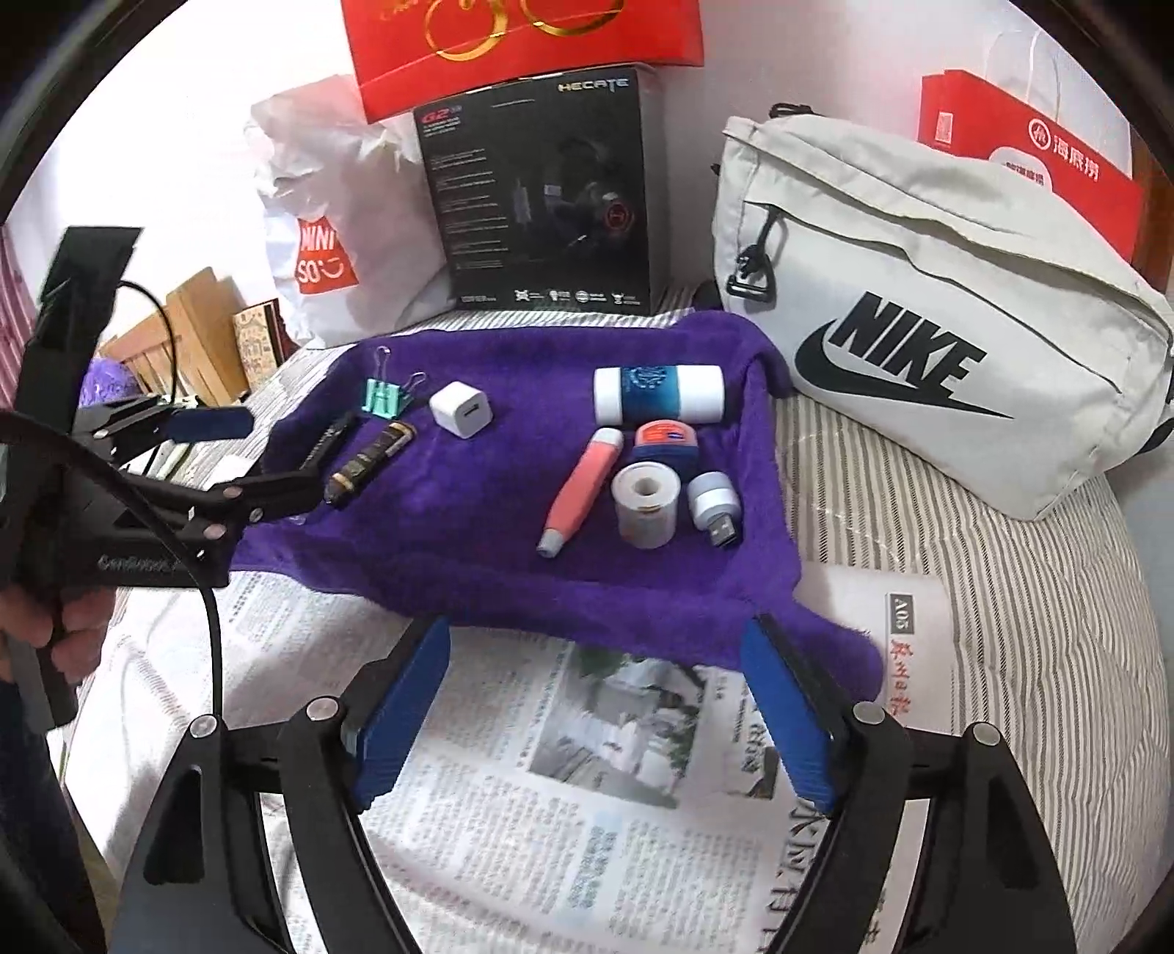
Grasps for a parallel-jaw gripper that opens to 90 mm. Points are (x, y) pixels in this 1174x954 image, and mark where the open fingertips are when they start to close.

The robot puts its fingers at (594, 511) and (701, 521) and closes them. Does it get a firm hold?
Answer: Yes

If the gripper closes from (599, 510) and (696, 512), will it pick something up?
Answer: Yes

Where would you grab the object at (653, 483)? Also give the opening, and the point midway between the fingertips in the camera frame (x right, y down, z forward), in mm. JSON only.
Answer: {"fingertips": [[594, 517], [700, 514]], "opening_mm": 53, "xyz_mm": [25, 8, 220]}

